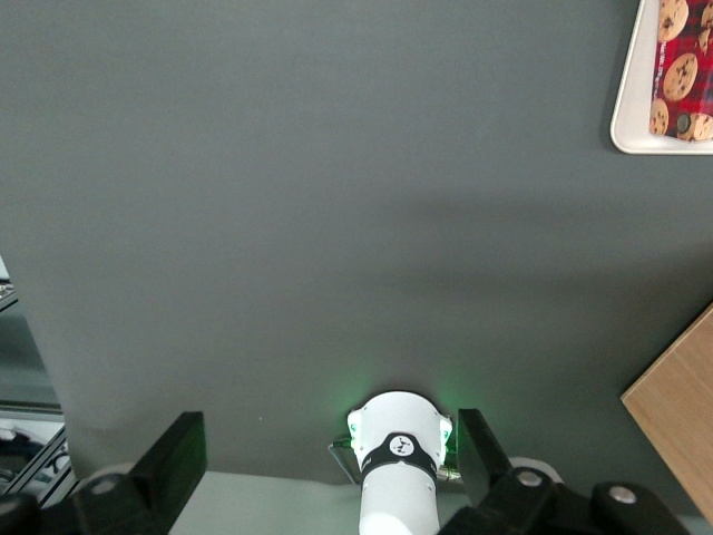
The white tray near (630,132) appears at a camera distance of 0.539 m.
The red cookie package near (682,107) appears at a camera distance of 0.497 m.
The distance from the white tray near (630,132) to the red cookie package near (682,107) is 0.055 m.
